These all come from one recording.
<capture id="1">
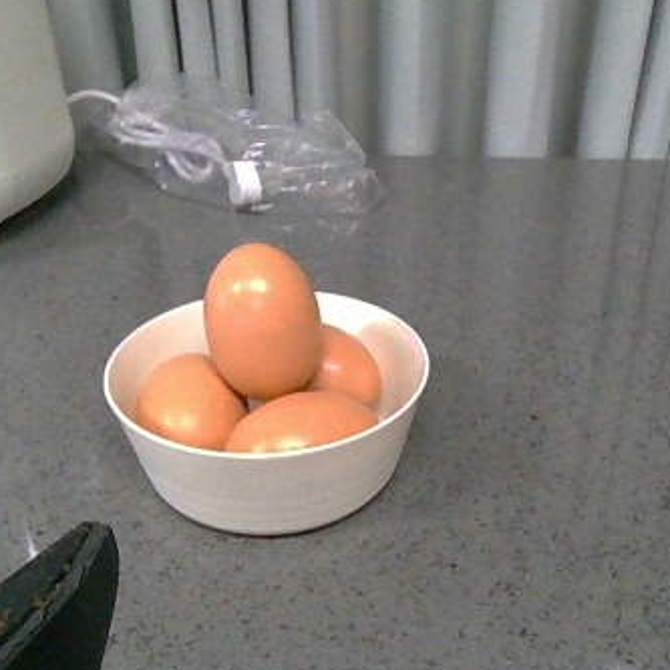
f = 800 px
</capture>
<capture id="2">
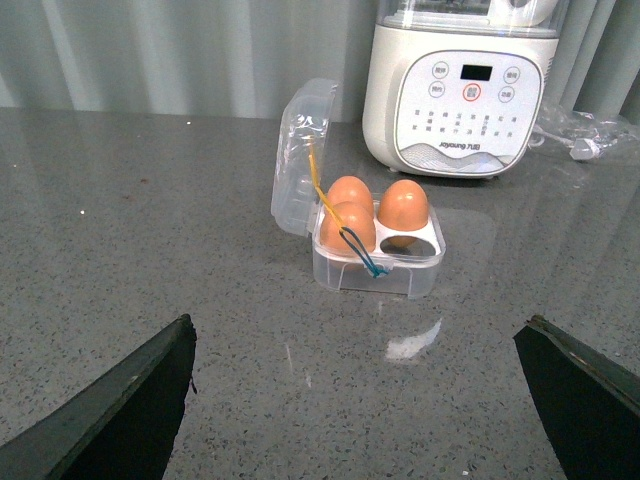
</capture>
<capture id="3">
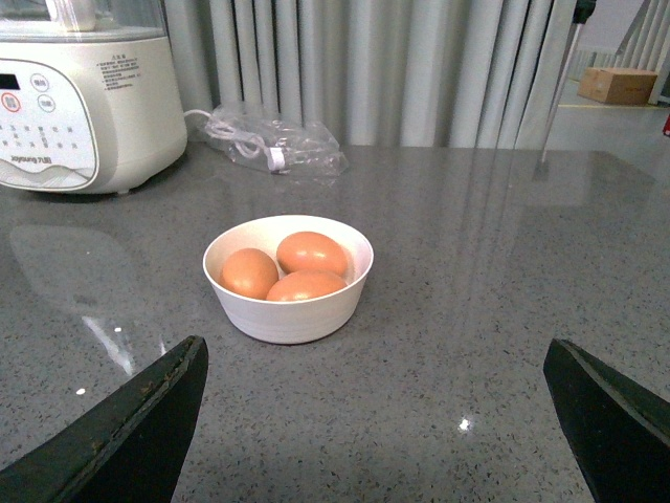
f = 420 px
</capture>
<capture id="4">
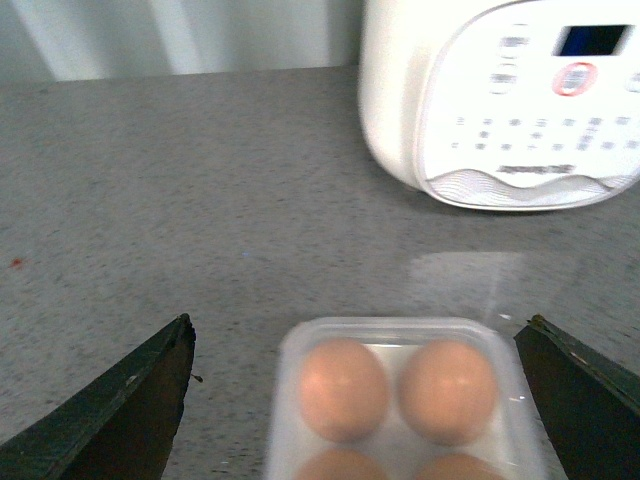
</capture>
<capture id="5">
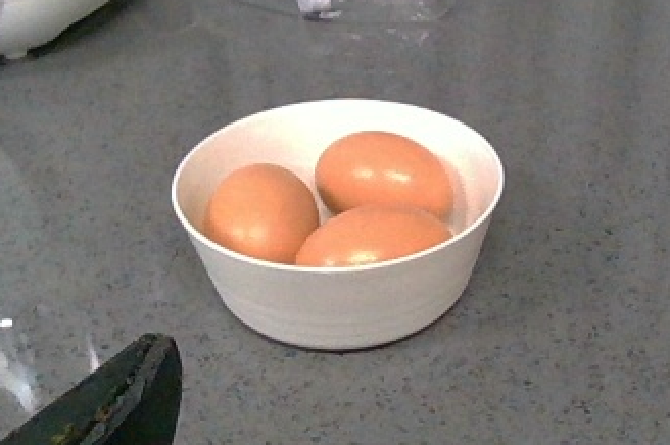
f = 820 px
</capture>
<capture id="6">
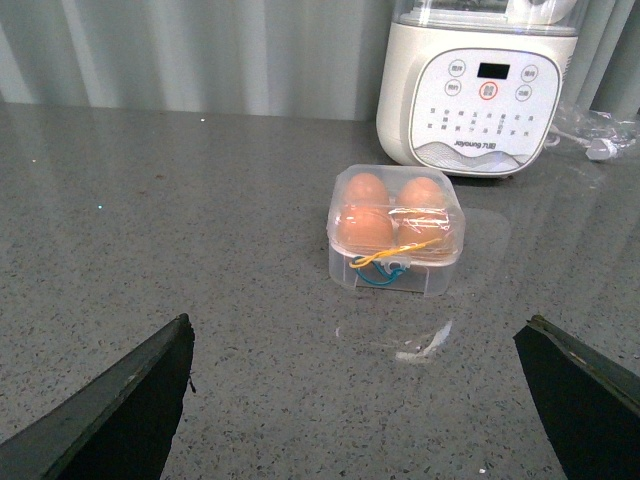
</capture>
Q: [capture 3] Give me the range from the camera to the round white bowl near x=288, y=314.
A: 25 centimetres
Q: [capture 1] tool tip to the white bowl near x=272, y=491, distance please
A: 17 centimetres
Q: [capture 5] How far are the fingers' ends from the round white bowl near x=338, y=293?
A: 16 centimetres
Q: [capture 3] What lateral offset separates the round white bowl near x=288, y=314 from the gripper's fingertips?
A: left: 4 centimetres
